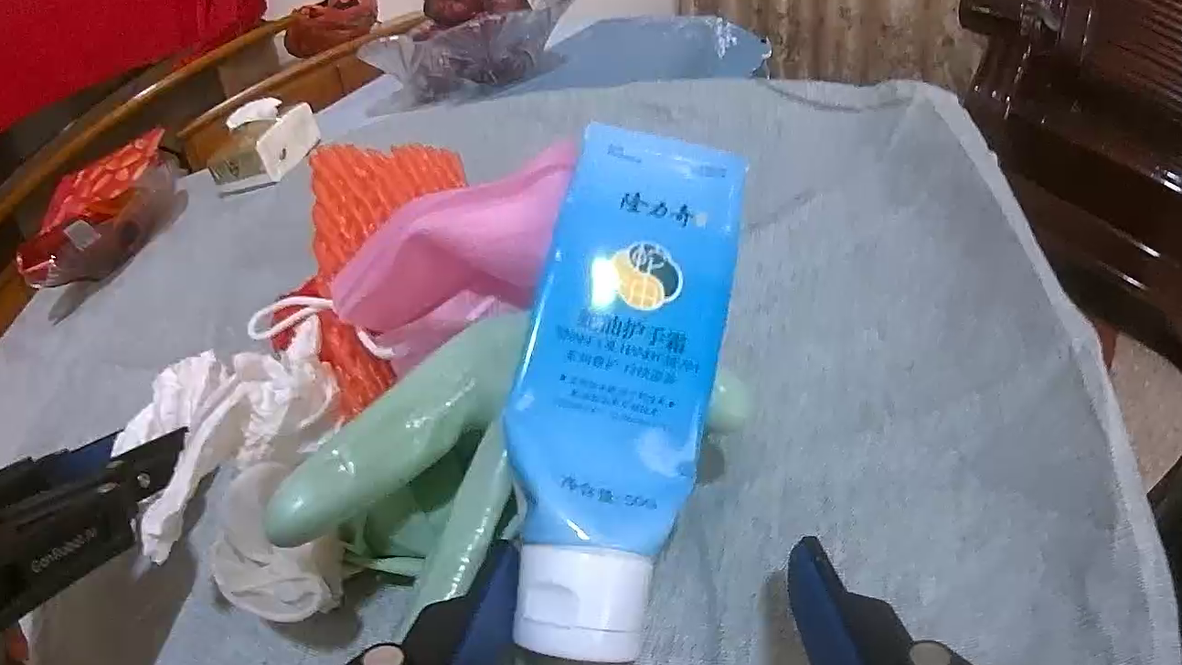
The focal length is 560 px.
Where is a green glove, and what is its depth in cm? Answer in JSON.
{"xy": [398, 456], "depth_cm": 12.1}
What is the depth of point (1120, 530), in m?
0.108
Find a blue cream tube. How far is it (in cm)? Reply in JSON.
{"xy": [625, 337], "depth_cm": 12.8}
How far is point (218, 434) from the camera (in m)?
0.117
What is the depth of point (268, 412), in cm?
12.6
